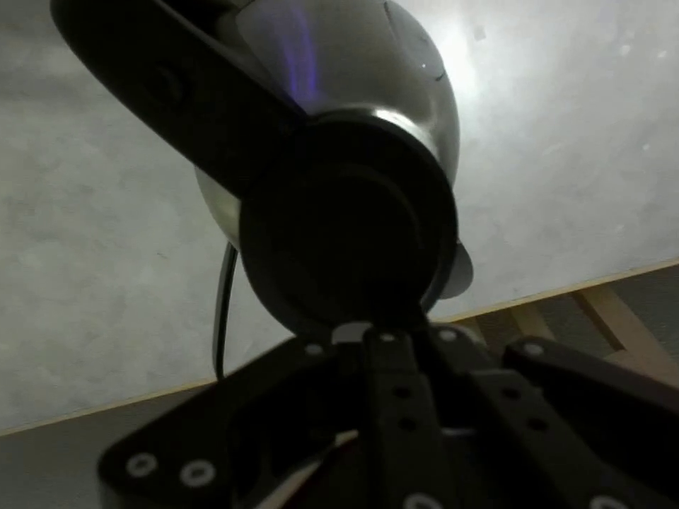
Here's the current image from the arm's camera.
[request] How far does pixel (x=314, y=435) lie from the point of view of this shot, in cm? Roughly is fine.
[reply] It's 12 centimeters away.
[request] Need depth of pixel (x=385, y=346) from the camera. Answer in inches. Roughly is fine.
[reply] That's 5 inches.
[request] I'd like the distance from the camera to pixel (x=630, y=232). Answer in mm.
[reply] Maybe 496 millimeters.
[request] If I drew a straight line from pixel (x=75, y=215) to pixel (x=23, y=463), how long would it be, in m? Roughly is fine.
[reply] About 0.42 meters apart.
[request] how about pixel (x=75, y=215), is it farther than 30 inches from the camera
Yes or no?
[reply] No
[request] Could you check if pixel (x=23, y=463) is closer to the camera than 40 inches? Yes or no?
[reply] Yes
